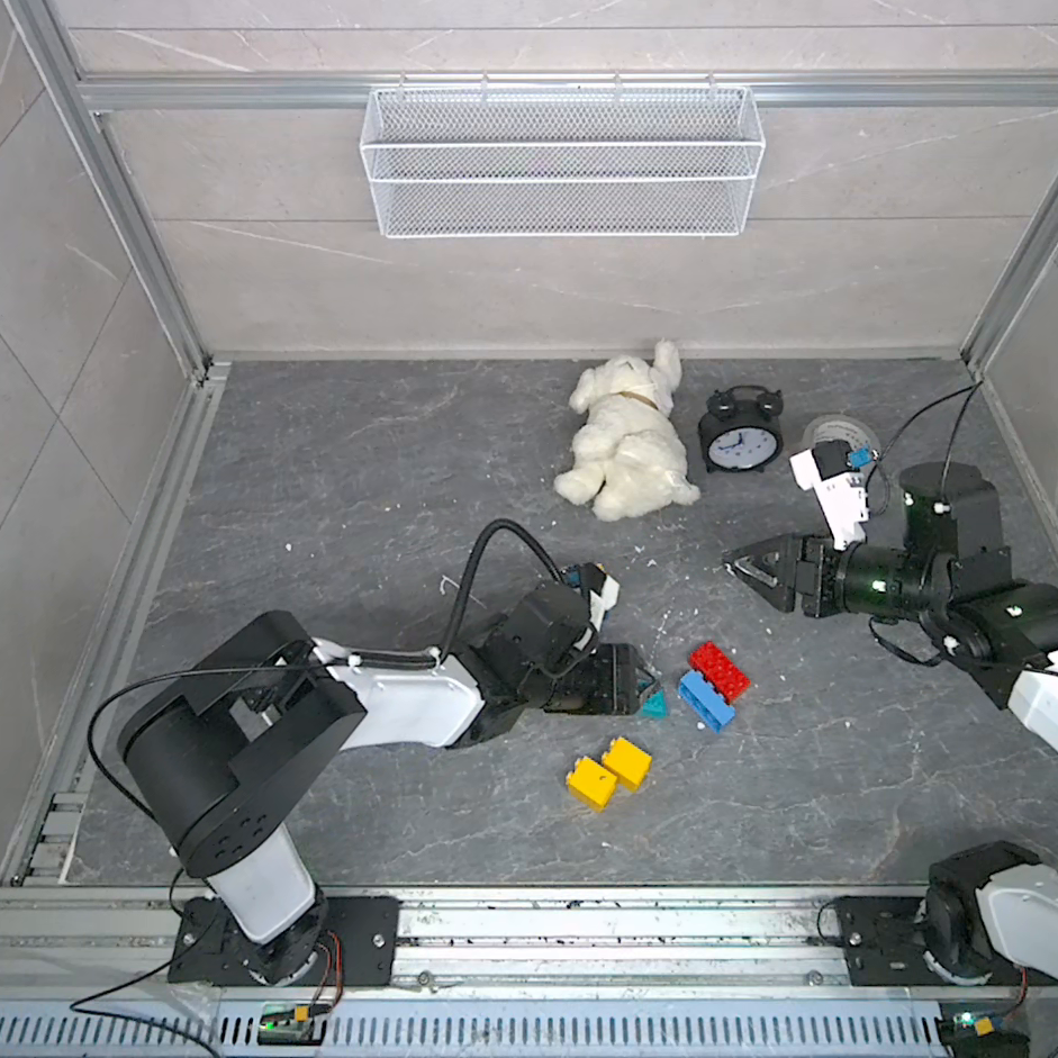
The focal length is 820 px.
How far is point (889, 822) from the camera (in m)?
0.82
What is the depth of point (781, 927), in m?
0.77
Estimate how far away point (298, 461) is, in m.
1.12
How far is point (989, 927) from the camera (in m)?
0.63
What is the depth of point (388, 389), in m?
1.20
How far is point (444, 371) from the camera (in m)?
1.22
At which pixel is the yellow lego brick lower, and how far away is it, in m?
(595, 784), 0.818 m
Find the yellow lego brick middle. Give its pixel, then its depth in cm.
(631, 766), 83.1 cm
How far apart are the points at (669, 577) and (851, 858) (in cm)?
34.3
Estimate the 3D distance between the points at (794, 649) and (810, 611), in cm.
30.3
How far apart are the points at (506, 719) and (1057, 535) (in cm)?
82.6
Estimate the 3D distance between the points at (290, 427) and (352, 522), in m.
0.19
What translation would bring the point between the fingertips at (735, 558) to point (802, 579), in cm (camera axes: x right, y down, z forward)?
3.7, 0.5, -7.9
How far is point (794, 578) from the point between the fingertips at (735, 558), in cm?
9.2
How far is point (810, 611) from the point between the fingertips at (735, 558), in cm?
10.9
